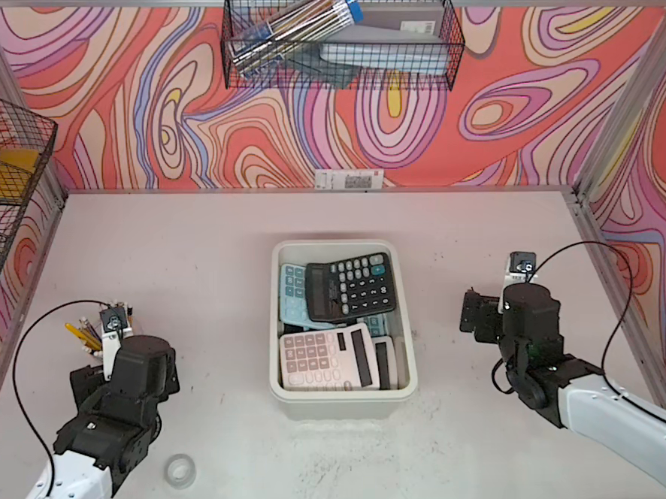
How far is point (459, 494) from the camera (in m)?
0.828
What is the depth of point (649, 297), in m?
1.052
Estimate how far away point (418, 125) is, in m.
1.145
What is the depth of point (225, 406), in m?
0.917
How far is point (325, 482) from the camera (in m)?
0.840
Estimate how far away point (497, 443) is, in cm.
88.4
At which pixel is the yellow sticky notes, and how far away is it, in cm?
(7, 177), 79.9 cm
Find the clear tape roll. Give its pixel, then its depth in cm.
(179, 469), 84.9 cm
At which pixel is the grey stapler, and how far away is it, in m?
(401, 48), 0.898 m
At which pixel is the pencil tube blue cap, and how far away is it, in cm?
(336, 7), 79.1 cm
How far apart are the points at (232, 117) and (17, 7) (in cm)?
41.9
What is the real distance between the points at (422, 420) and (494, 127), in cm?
62.7
